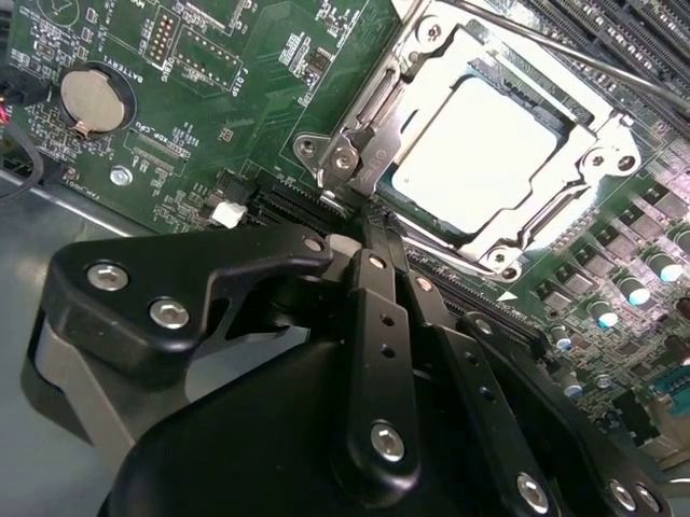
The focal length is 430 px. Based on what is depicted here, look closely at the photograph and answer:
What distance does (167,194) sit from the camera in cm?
15.9

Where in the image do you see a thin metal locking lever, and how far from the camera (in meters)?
(561, 50), 0.125 meters

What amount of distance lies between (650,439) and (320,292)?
179mm

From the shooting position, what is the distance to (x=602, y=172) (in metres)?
0.142

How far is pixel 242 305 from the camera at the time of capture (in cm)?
10.4

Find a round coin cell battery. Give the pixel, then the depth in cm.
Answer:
(92,100), 13.5 cm

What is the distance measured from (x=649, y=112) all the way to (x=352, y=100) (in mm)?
96

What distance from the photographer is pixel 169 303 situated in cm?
7.2

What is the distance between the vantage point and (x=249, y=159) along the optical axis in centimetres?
15.0

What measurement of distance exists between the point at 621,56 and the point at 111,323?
150 mm

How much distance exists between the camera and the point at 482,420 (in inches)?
2.97

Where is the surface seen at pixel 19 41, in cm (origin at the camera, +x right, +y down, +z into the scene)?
(-10.1, -6.7, 13.2)

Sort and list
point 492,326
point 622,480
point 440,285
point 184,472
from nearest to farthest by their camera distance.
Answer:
point 184,472 < point 622,480 < point 492,326 < point 440,285

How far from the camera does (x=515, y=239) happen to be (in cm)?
16.1

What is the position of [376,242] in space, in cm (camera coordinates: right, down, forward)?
(1.0, -0.4, 13.0)

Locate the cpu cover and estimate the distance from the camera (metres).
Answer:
(405, 107), 0.132 metres

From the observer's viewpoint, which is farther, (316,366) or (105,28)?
(105,28)

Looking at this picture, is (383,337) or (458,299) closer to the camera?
(383,337)

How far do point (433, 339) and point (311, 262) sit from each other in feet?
0.112

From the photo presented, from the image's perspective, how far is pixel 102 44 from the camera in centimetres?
13.2
